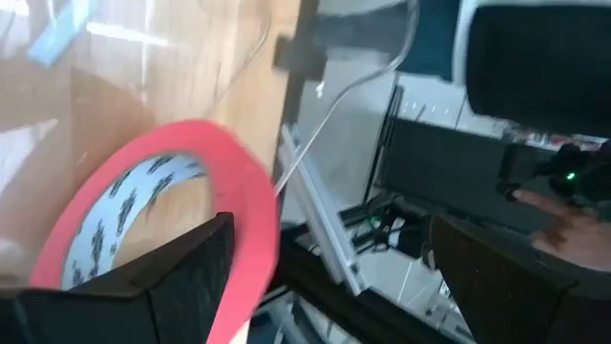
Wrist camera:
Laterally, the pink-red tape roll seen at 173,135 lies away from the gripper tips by 76 mm left.
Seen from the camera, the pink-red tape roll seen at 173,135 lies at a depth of 149 mm.
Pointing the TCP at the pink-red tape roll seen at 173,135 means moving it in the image up.
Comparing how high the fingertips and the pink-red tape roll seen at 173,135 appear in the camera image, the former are lower.
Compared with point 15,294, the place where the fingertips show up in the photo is higher.
